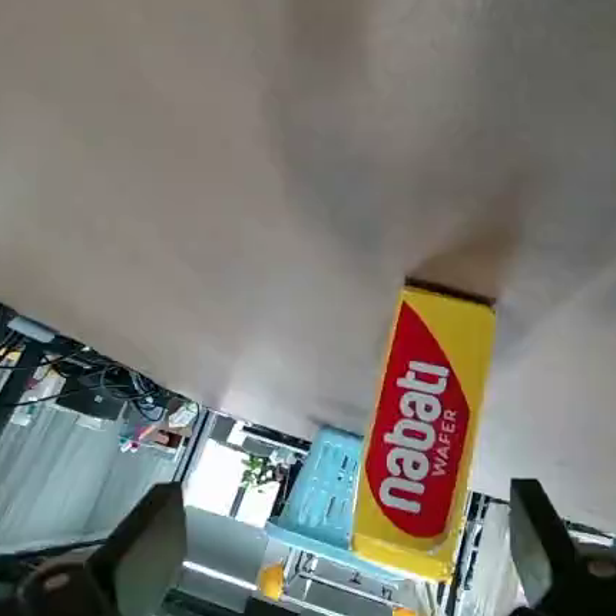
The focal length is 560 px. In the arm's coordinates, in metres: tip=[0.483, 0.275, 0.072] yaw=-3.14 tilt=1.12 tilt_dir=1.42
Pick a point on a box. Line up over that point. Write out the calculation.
Box: pixel (424, 430)
Where the gripper would land: (424, 255)
Gap right in the image ≈ 0.016 m
Gap up in the image ≈ -0.021 m
Image right, in the arm's axes = (cos(yaw), sin(yaw)) = (cos(-3.14), sin(-3.14)) = (-1.000, -0.002)
Image up, in the arm's axes = (-sin(yaw), cos(yaw)) = (0.002, -1.000)
Move = gap right * image right + gap up * image up = 0.016 * (-1.000, -0.002) + (-0.021) * (0.002, -1.000) = (-0.016, 0.021) m
Goal = tip + move = (0.483, 0.275) + (-0.016, 0.021) = (0.467, 0.296) m
Length of the move = sqrt((-0.016)^2 + 0.021^2) = 0.026 m
Lined up already (within 0.02 m)? 0.026 >= 0.02, so no
